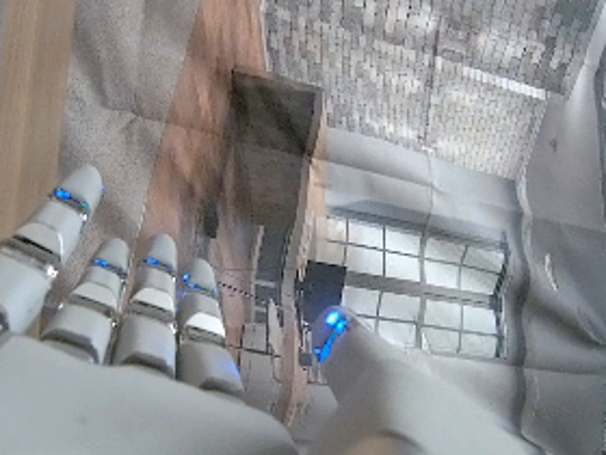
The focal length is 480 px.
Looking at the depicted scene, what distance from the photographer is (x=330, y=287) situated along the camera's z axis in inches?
25.02

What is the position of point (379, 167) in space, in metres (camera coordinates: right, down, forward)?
(0.096, -0.071, 0.660)

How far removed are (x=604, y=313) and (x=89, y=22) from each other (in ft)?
2.68

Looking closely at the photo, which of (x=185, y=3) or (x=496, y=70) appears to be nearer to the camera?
(x=185, y=3)

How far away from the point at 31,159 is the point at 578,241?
756mm

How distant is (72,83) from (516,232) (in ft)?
2.04

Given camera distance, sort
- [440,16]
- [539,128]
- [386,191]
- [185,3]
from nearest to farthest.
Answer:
1. [185,3]
2. [386,191]
3. [440,16]
4. [539,128]

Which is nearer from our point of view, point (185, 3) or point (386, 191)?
point (185, 3)

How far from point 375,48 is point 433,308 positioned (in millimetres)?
336

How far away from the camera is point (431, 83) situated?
70.6 cm

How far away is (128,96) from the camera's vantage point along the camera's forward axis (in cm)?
54.8

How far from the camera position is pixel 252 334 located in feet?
1.87

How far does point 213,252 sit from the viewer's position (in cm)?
58.0

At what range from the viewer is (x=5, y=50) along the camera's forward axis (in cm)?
27.8

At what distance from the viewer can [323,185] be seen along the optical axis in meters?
0.64

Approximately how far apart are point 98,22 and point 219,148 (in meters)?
0.19

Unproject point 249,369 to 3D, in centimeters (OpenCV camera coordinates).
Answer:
(-6.6, 15.6, 56.0)

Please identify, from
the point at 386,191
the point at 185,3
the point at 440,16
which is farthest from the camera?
the point at 440,16

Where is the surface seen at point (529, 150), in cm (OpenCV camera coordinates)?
(32.0, -10.1, 76.1)

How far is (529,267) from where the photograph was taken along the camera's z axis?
0.74 metres

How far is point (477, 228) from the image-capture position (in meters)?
0.71

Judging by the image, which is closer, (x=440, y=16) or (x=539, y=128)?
(x=440, y=16)

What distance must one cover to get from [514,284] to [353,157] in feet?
0.97
